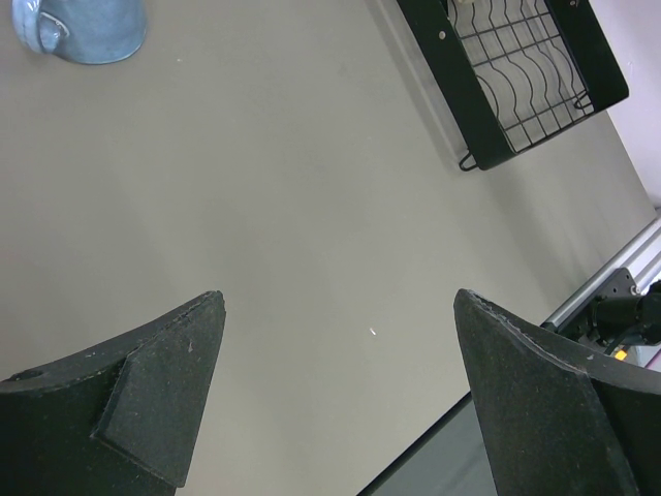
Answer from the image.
Q: Please tell me the depth of the surface at (54, 296) as seen from the camera.
(1) 29.8 cm
(2) 62.3 cm
A: 1
Q: is the surface at (607, 211) nearer to camera compared to the surface at (350, 397)
(1) Yes
(2) No
A: 2
Q: Assess if the surface at (88, 183) is at a larger distance from the camera than the surface at (329, 272).
(1) No
(2) Yes
A: 1
Q: What's the depth to the surface at (217, 260)?
(1) 70.2 cm
(2) 35.2 cm
A: 2
